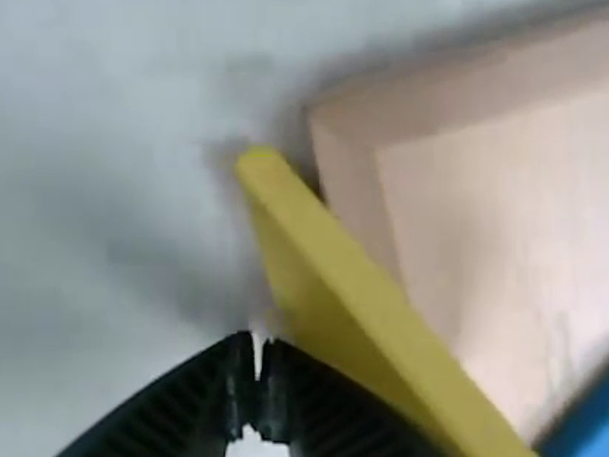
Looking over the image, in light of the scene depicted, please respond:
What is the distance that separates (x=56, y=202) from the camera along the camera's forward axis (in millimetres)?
113

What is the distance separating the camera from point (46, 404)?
0.127 metres

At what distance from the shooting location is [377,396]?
0.340 feet

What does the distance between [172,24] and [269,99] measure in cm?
1.9

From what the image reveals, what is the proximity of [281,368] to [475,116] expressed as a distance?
0.053 m

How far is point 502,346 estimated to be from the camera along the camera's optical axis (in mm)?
123

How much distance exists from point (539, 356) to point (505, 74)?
0.173ft

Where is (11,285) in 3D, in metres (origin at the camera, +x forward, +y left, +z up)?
(0.118, 0.053, -0.010)

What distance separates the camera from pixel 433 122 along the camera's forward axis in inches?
4.20

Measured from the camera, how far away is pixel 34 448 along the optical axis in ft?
0.430

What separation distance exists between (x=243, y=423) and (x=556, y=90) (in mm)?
76

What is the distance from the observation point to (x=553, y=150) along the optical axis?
0.110 meters

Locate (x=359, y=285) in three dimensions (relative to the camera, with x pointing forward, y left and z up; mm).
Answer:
(95, -8, -8)

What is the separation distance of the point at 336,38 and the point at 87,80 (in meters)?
0.040

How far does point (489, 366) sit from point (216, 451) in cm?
5.3

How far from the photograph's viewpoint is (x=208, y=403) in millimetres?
106

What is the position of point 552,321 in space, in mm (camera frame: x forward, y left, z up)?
(121, -45, -17)

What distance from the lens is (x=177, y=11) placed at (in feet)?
0.336
